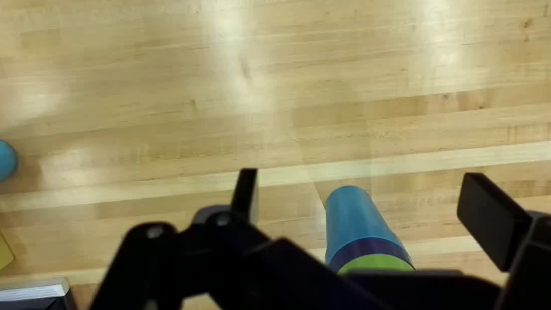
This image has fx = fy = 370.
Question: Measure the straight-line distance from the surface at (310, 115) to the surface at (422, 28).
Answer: Approximately 17.1 cm

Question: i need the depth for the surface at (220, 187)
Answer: Approximately 51.9 cm

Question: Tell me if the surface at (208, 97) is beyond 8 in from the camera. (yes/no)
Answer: Yes

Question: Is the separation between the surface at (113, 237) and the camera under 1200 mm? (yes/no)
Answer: Yes

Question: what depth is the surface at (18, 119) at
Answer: Approximately 50.3 cm

